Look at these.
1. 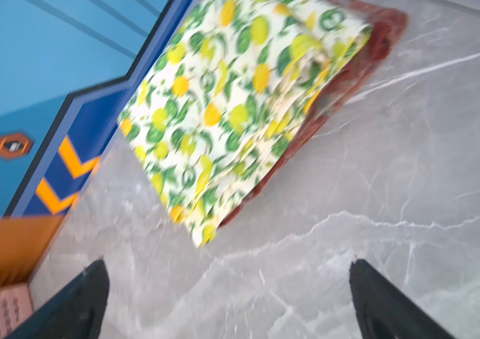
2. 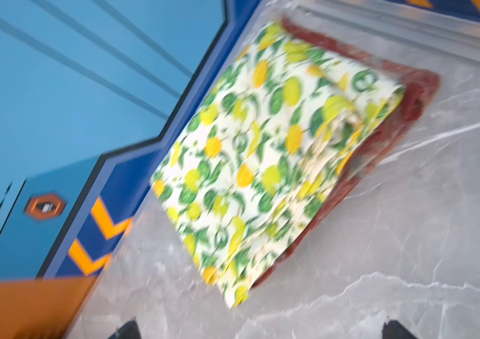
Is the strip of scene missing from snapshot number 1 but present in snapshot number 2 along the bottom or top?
top
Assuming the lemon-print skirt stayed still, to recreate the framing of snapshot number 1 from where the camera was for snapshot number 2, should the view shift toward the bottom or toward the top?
toward the bottom
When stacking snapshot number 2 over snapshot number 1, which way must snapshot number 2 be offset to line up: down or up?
up
